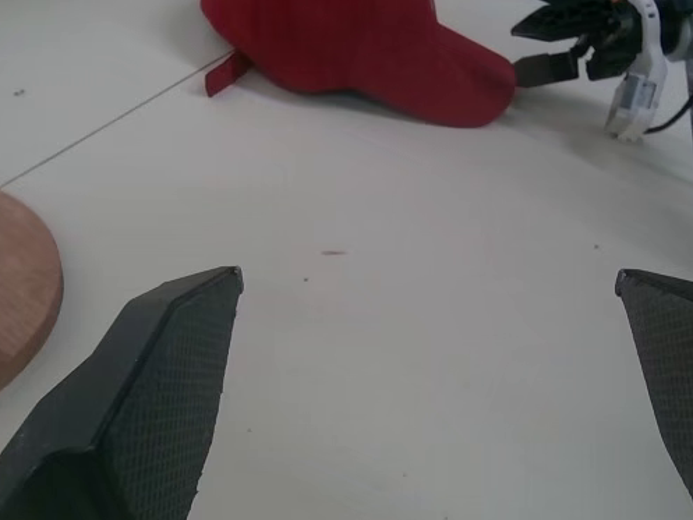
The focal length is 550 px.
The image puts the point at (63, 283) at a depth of 26 cm.
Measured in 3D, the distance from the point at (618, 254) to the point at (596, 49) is 19 cm.
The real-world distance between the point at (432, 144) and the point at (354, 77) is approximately 8 cm.
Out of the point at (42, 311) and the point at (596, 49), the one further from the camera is the point at (596, 49).
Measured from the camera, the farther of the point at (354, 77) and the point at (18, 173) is the point at (354, 77).
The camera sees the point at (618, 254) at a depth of 36 cm.
